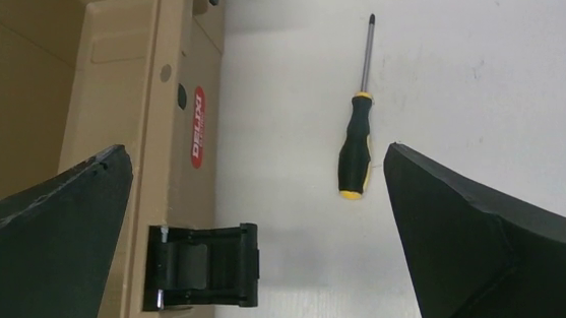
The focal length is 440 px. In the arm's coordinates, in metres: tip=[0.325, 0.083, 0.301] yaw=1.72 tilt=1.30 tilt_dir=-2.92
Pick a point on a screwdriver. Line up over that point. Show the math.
Screwdriver: at (353, 167)
Spot straight below the gripper: (343, 238)
Error right in the image: about 0.016 m
Error up in the image: about 0.058 m
Image right, in the arm's axes = (cos(yaw), sin(yaw)) = (cos(1.72), sin(1.72)) = (-0.149, 0.989)
Image up, in the arm's axes = (-sin(yaw), cos(yaw)) = (-0.989, -0.149)
Move = error right * image right + error up * image up = 0.016 * (-0.149, 0.989) + 0.058 * (-0.989, -0.149) = (-0.060, 0.007) m
New position = tip + move = (0.325, 0.083) + (-0.060, 0.007) = (0.265, 0.090) m
Length of the move = sqrt((-0.060)^2 + 0.007^2) = 0.060 m
Already lined up (within 0.02 m)? 0.060 >= 0.02, so no
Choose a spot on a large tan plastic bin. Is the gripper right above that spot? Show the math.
Large tan plastic bin: at (26, 22)
Spot straight below the gripper: (343, 238)
Error right in the image: about -0.312 m
Error up in the image: about 0.222 m
Image right, in the arm's axes = (cos(yaw), sin(yaw)) = (cos(1.72), sin(1.72)) = (-0.149, 0.989)
Image up, in the arm's axes = (-sin(yaw), cos(yaw)) = (-0.989, -0.149)
Move = error right * image right + error up * image up = -0.312 * (-0.149, 0.989) + 0.222 * (-0.989, -0.149) = (-0.173, -0.342) m
New position = tip + move = (0.325, 0.083) + (-0.173, -0.342) = (0.152, -0.259) m
Length of the move = sqrt((-0.173)^2 + (-0.342)^2) = 0.383 m
Lined up (within 0.02 m)? 0.383 >= 0.02, so no
